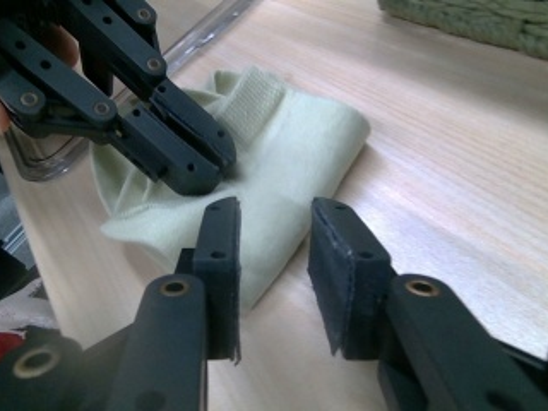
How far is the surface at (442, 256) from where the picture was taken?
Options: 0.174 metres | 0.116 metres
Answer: 0.116 metres
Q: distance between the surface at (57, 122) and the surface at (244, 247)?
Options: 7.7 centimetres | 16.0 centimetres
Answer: 7.7 centimetres
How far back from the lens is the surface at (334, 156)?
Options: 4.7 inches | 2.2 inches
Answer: 4.7 inches
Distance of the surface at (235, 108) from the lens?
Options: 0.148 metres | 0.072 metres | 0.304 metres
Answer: 0.148 metres
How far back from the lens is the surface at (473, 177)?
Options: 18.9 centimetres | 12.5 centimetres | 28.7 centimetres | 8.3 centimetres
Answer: 12.5 centimetres
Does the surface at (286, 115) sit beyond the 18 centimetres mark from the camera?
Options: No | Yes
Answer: No
